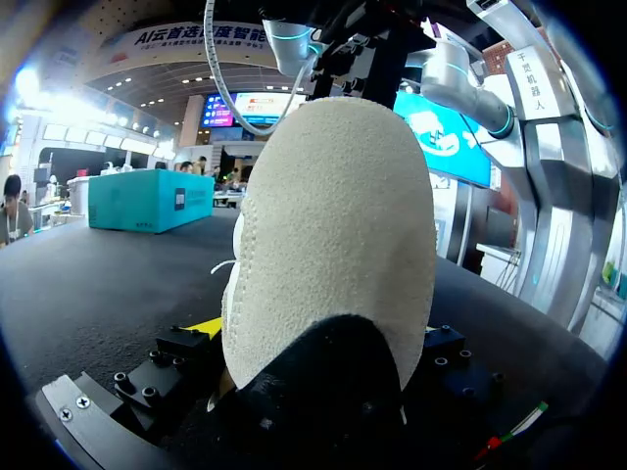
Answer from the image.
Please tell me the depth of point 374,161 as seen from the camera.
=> 0.050 metres
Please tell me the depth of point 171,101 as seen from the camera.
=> 4.555 metres
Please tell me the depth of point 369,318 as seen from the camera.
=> 0.050 metres
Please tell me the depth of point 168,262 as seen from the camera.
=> 0.232 metres
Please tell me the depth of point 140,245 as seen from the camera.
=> 0.274 metres
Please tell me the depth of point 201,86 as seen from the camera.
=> 4.678 metres
